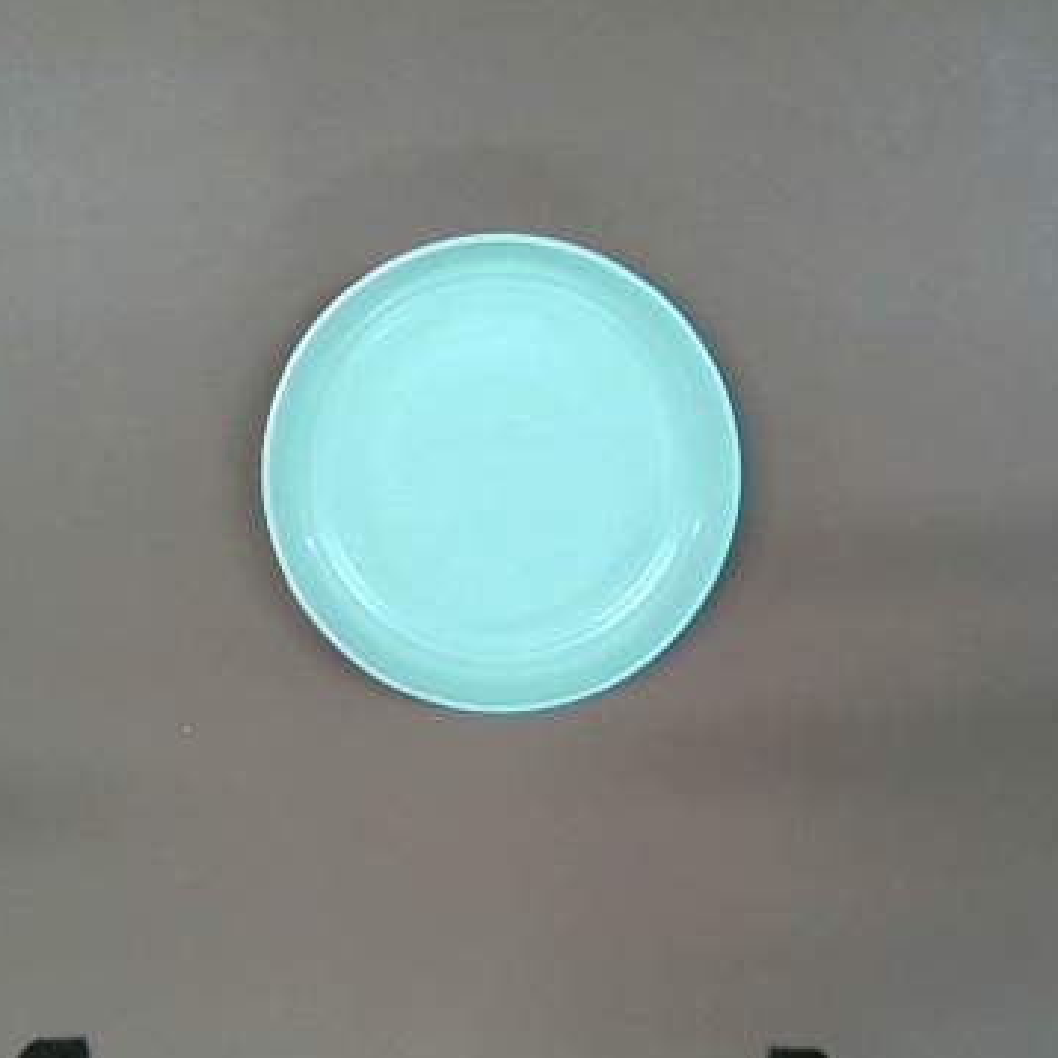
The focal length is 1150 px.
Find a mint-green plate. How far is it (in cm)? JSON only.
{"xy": [502, 475], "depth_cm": 49.4}
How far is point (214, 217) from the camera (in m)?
0.465
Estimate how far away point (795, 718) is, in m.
0.533
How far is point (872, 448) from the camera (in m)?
0.498
